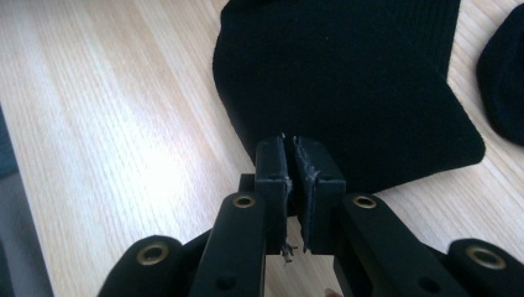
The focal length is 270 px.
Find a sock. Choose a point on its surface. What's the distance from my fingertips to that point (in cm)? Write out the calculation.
Where the fingertips would meet: pixel (282, 164), depth ≈ 11.2 cm
Sock: pixel (324, 78), depth ≈ 12.6 cm
Ahead = object depth − fingertip depth = 12.6 − 11.2 = 1.4 cm
Right of the fingertips ≈ 2.1 cm
Down from the fingertips ≈ -3.9 cm
Total distance = √(ahead² + right² + down²) = √(1.4² + 2.1² + (-3.9)²) = 4.6 cm
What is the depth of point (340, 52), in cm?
13.0
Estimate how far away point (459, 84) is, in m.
0.130
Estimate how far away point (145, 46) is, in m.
0.139
